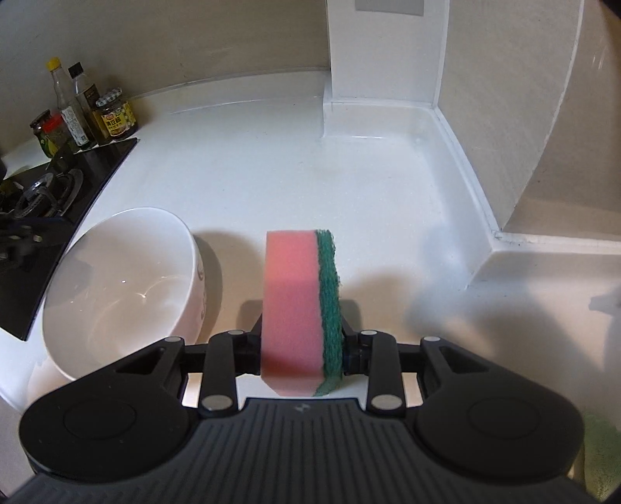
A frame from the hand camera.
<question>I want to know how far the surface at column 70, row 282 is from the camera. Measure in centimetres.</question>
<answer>19.4</answer>
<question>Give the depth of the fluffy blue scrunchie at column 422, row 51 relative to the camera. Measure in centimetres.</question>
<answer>Not in this picture.</answer>
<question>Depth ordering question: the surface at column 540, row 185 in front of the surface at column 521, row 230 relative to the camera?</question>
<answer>Yes.</answer>
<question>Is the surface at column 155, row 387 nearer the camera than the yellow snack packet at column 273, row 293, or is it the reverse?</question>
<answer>Yellow snack packet not visible.</answer>
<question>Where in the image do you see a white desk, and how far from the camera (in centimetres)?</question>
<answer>column 272, row 163, 36.3 centimetres</answer>
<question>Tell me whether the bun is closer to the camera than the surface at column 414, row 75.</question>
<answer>Not visible.</answer>
